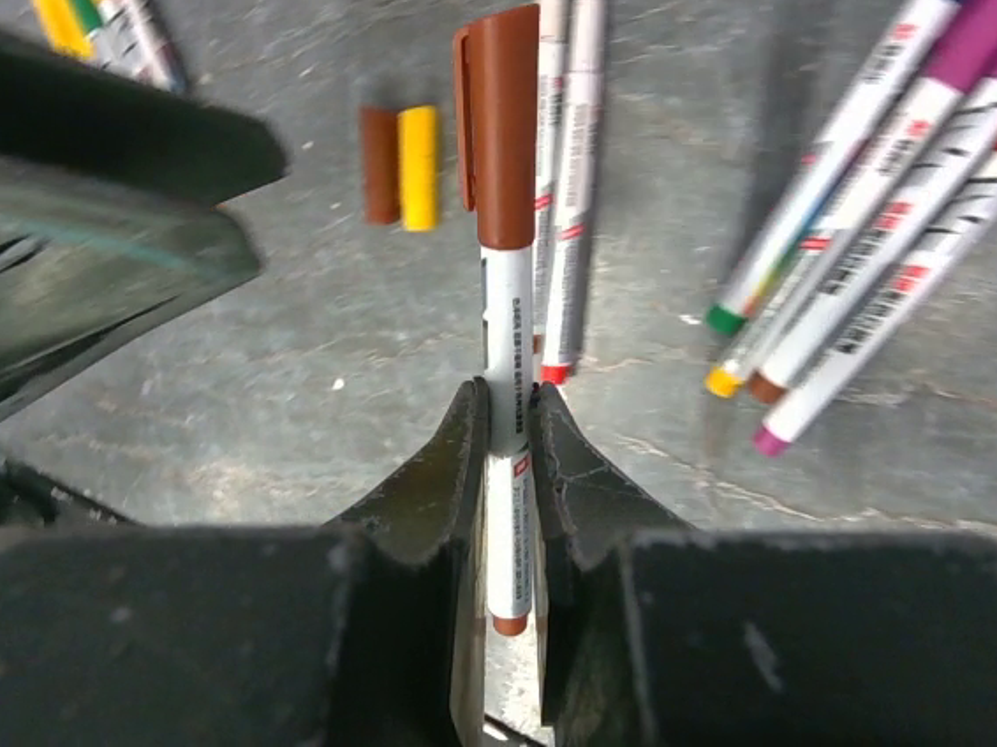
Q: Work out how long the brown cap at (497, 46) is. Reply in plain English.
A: The true length of the brown cap at (497, 46), not its pixel size, is 39 millimetres.
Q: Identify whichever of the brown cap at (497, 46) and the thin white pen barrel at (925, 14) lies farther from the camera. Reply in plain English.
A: Of the brown cap at (497, 46) and the thin white pen barrel at (925, 14), the more remote from the camera is the thin white pen barrel.
